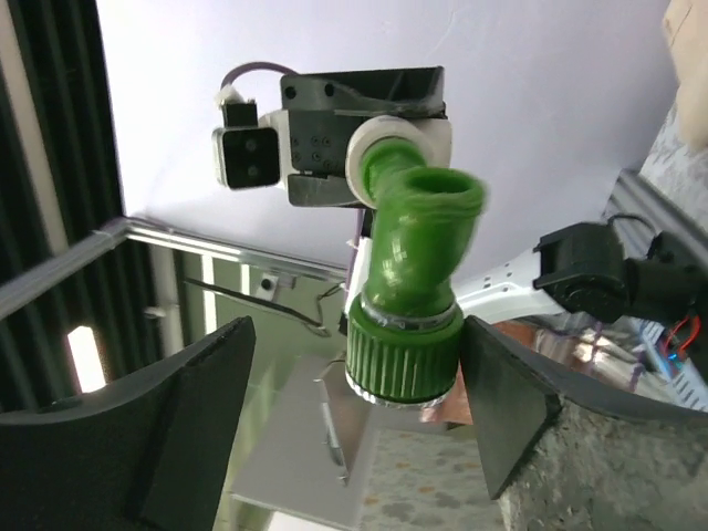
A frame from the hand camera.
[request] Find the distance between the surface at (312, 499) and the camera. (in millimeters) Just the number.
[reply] 2136
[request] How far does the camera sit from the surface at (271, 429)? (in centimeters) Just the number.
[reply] 246.5
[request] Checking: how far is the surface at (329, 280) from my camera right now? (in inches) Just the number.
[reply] 34.2
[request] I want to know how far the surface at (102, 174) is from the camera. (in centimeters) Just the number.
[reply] 230.0
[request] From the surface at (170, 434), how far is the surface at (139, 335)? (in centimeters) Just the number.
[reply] 321.4
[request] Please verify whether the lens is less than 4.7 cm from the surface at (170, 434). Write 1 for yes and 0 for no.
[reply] 0
